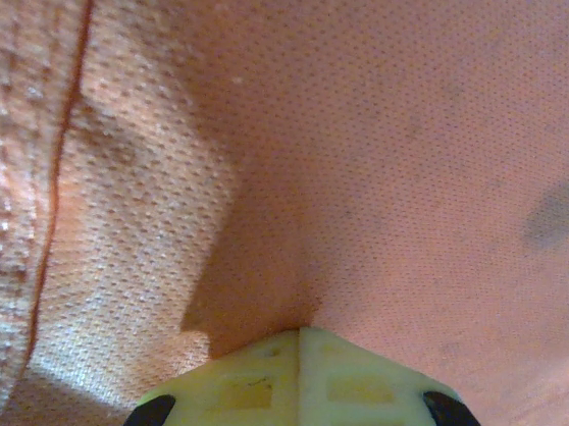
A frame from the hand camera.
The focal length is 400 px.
<question>Looking at the gripper, is the cloth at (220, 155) off to its left or its right? Return JSON.</question>
<answer>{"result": "left"}</answer>
<question>In this wrist-cam shot, should you move up or down to point straight at the cloth? Return JSON.</question>
<answer>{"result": "up"}</answer>
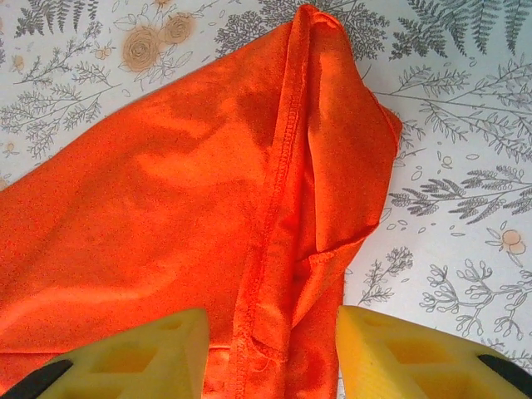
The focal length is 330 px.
<question>Looking at the gripper, is the cloth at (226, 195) off to its left or its right? Return JSON.</question>
<answer>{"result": "left"}</answer>
